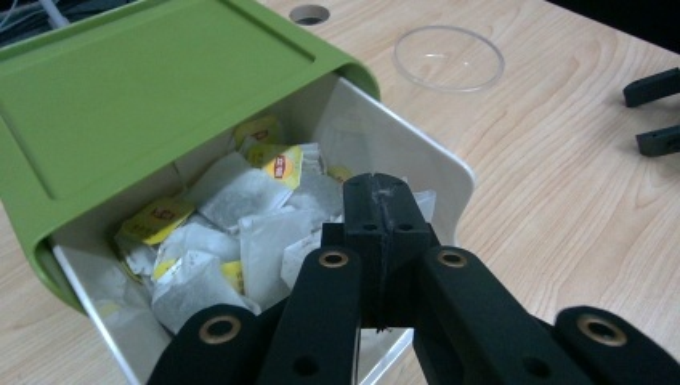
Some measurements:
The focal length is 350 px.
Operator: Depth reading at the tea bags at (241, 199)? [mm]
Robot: ~187mm
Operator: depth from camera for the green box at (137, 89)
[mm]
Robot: ~153mm
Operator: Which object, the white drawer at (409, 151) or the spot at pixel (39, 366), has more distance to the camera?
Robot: the spot at pixel (39, 366)
